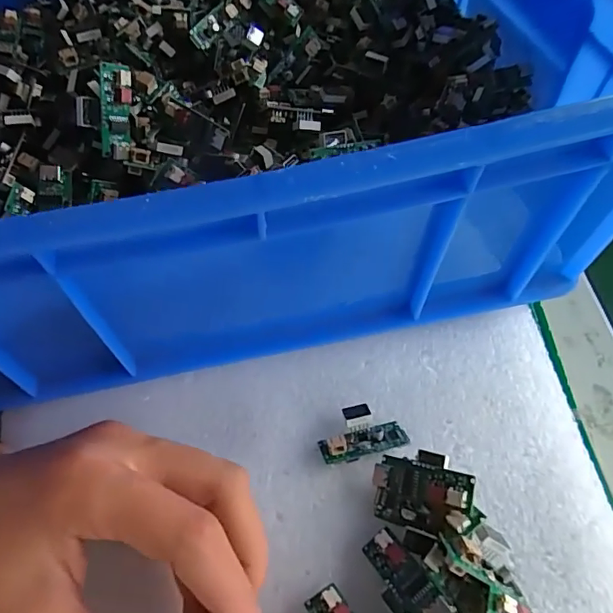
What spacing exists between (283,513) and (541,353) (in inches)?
5.76

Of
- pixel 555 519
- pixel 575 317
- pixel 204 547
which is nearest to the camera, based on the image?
pixel 204 547

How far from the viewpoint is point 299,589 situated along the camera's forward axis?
0.204 meters

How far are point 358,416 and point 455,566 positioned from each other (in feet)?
0.222

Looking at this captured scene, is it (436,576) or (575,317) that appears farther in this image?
(575,317)

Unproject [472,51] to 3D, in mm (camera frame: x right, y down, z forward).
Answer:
(84, -133, 268)

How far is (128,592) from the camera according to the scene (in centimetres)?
18.2

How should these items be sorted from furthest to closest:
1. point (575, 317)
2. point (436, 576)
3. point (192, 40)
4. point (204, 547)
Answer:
point (575, 317), point (192, 40), point (436, 576), point (204, 547)

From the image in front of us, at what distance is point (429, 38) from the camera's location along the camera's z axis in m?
0.270

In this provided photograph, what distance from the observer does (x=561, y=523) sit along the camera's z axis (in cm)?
22.0

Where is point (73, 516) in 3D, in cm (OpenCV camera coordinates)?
(-7.4, 6.6, 15.1)

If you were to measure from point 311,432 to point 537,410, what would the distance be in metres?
0.104

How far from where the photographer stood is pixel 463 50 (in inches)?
10.64

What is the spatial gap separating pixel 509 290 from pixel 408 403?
7.7 centimetres

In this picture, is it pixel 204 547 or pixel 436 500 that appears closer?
pixel 204 547

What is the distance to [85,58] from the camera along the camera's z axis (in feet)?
0.762

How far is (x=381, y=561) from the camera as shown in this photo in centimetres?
20.3

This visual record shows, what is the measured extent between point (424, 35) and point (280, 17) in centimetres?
7.8

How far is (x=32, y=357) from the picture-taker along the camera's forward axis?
216 mm

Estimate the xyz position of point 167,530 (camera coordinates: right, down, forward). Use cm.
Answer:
(-4.3, 6.8, 14.9)

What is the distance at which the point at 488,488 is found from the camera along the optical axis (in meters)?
0.226

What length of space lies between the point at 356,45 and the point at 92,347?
209 millimetres
